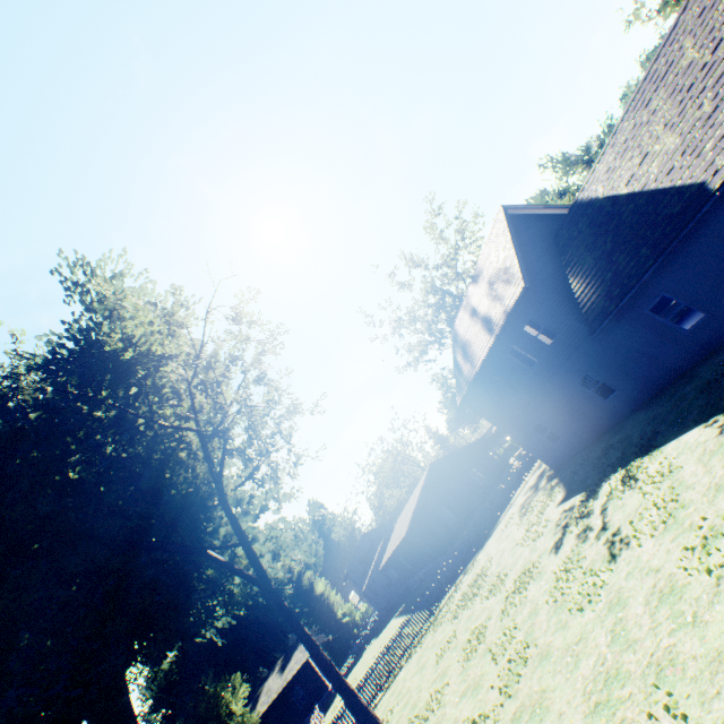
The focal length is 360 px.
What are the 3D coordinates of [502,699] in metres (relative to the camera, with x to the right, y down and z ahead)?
(3.49, 8.37, 8.97)

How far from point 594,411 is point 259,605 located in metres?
50.8

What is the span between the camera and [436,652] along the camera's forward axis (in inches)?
667

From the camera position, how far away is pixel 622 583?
8.03 meters

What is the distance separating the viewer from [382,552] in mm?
51094

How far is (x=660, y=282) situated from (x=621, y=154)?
19.5 feet

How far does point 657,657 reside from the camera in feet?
19.1

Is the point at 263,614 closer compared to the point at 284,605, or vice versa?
the point at 284,605

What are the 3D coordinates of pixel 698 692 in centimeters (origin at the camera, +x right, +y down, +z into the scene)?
(450, 442, 484)

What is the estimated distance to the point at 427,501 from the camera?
107 feet

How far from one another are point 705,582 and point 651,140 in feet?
48.4

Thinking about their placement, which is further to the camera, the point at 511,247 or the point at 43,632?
the point at 511,247

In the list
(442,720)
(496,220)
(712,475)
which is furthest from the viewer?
(496,220)

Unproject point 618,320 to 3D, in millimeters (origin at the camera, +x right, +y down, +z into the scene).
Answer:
(10523, -1696, 14867)

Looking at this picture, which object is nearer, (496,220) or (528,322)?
(528,322)

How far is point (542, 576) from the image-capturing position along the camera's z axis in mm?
12250

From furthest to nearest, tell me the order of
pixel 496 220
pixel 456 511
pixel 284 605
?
pixel 456 511 → pixel 496 220 → pixel 284 605

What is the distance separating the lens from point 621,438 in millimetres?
15234

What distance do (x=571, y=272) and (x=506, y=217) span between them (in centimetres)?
488

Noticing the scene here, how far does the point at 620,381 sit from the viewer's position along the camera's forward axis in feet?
53.4

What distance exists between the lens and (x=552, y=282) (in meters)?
17.7

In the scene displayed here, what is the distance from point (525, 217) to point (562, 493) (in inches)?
598

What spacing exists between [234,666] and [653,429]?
182ft
